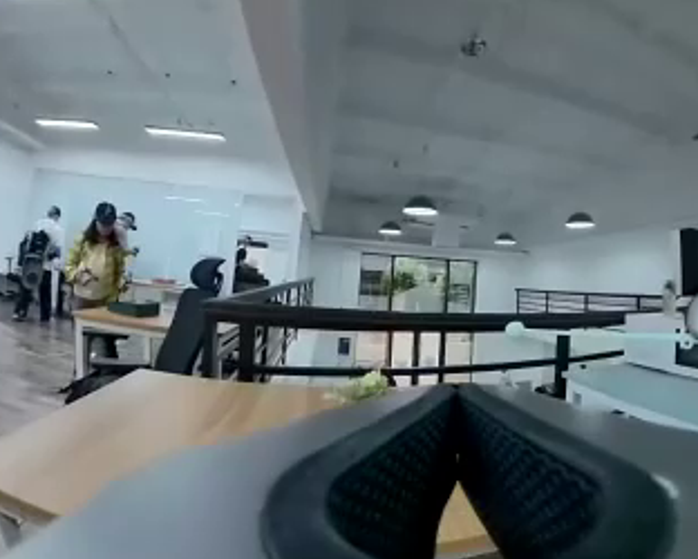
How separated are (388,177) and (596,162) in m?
4.373

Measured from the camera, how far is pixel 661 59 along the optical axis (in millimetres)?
2118

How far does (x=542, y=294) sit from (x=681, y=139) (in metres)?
4.035

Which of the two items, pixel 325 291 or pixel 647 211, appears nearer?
pixel 647 211

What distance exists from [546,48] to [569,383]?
136.04 inches

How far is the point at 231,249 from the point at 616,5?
6.192 metres

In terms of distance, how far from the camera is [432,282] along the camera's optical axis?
672.1 cm

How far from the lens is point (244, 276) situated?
12.852ft

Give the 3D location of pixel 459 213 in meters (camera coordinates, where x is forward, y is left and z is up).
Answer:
(6.698, -2.270, 1.373)

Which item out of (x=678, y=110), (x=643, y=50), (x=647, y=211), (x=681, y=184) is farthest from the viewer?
(x=647, y=211)

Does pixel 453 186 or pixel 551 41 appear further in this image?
pixel 453 186

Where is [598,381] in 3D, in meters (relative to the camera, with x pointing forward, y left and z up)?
(1.196, -1.043, -0.496)

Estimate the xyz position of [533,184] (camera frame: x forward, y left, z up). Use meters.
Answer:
(6.357, -3.941, 2.052)

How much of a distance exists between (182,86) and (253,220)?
8.130 feet

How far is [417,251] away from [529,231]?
2.451 metres

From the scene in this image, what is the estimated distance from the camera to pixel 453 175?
22.459ft

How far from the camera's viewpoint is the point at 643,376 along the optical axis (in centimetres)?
111.4

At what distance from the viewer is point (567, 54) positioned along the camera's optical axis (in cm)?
263.6

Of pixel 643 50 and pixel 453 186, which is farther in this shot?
pixel 453 186

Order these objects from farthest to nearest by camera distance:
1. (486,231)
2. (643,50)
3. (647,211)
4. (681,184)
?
(486,231)
(647,211)
(681,184)
(643,50)

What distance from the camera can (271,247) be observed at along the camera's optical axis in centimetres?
614.2

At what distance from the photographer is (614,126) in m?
3.736

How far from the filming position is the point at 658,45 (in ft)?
6.409
